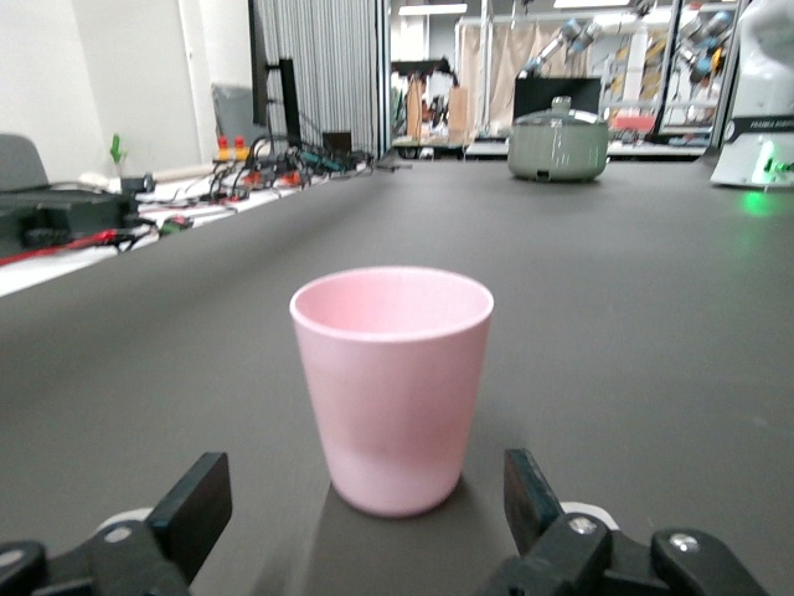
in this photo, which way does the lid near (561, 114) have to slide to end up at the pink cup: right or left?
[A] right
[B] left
[B] left
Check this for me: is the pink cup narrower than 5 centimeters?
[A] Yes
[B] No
[B] No
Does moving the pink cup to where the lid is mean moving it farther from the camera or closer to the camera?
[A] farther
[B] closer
[A] farther
